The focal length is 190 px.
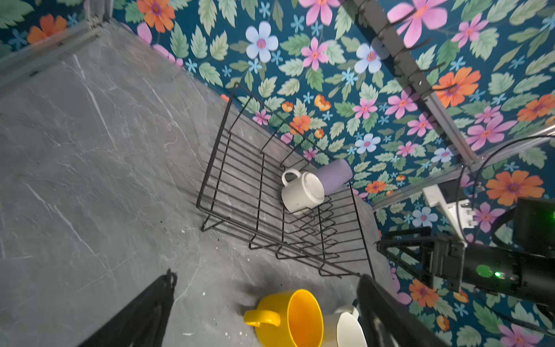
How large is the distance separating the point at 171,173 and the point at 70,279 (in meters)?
0.198

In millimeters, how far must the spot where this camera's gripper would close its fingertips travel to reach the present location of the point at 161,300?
45

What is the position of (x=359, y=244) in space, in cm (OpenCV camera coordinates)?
(34.3, 23.7, 71.1)

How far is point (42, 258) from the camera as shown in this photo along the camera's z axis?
233 millimetres

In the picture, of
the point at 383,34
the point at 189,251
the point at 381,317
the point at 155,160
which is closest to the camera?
the point at 381,317

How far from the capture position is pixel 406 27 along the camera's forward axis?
46.5 centimetres

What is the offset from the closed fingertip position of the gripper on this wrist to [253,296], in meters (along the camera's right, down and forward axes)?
(-0.023, 0.167, 0.279)

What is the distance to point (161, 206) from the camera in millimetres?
345

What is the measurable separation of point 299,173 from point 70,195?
16.57 inches

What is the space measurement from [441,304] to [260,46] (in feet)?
3.191

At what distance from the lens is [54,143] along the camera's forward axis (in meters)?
0.291

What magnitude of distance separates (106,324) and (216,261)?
0.316m

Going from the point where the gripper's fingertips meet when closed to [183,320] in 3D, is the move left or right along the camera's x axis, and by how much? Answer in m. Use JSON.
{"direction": "left", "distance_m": 0.123}

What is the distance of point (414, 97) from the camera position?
59.4cm

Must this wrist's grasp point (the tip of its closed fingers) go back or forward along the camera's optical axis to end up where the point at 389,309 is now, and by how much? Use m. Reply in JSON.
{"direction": "back", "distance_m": 0.017}

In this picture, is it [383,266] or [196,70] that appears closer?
[196,70]

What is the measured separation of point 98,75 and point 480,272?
0.703m

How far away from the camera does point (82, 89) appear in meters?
0.352

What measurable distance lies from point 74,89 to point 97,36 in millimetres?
167

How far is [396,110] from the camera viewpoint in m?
0.630

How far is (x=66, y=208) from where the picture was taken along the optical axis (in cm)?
26.7

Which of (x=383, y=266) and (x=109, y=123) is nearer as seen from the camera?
(x=109, y=123)

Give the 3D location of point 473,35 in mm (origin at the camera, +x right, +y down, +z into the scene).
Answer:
(499, -316, 466)

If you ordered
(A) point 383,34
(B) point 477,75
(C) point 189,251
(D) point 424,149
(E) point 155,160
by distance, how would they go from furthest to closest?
(D) point 424,149
(B) point 477,75
(A) point 383,34
(E) point 155,160
(C) point 189,251

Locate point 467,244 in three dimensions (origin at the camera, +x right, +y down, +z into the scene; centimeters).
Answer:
(29.3, 9.3, 28.1)

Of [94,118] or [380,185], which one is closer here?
[94,118]

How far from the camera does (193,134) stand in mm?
463
